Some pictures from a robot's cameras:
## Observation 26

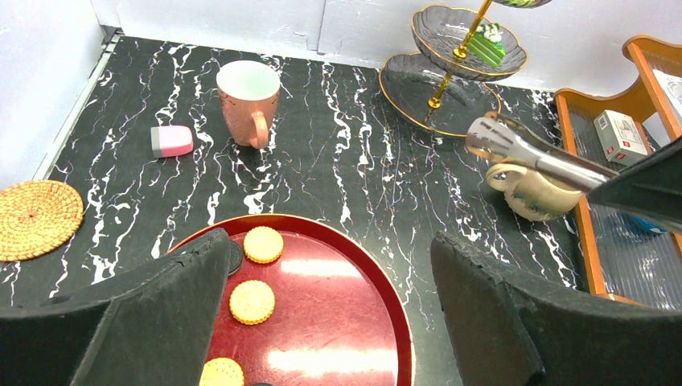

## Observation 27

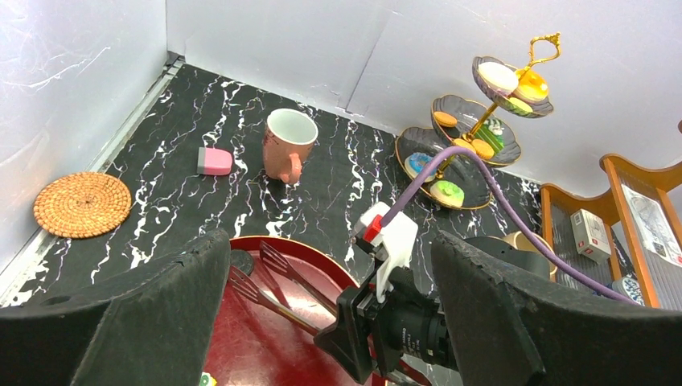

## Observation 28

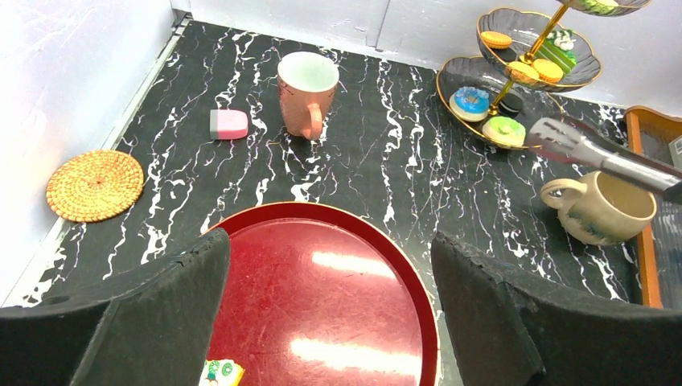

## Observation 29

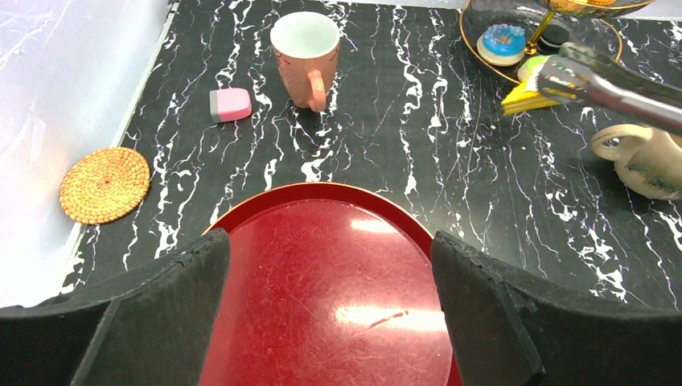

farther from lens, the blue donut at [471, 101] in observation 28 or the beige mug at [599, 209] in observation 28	blue donut
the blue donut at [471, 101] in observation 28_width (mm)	72
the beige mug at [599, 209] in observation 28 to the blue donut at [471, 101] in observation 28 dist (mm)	261
